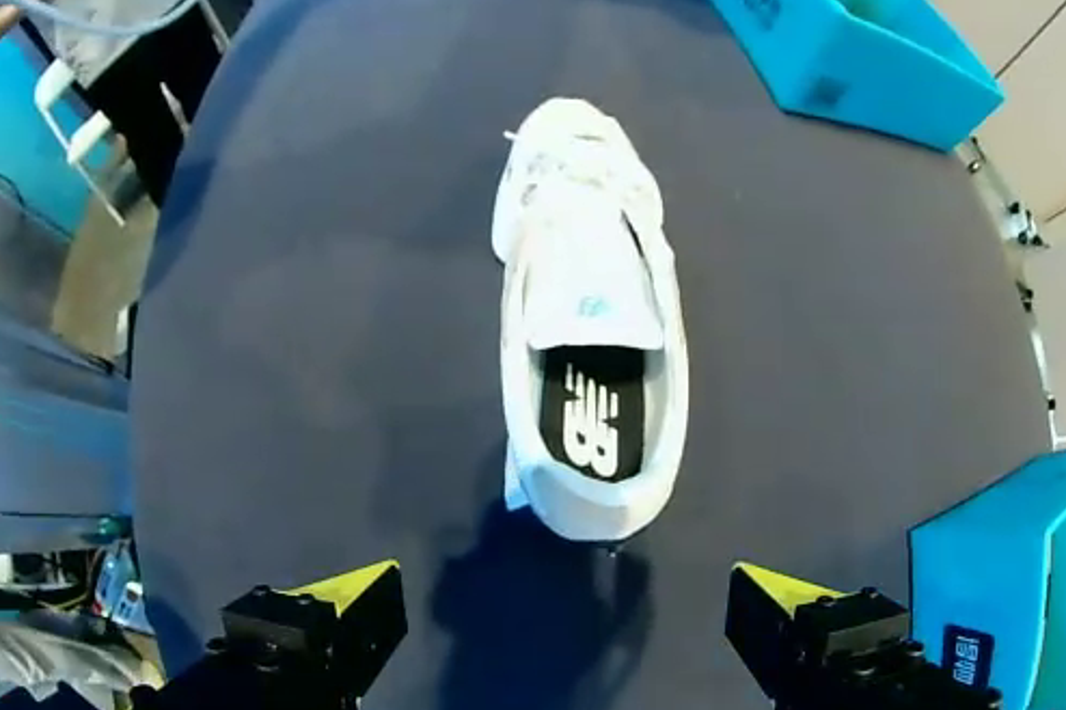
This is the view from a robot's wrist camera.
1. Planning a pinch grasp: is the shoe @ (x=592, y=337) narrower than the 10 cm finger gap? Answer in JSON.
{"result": true}
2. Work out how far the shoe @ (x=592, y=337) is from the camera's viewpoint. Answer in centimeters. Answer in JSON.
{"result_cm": 19.5}
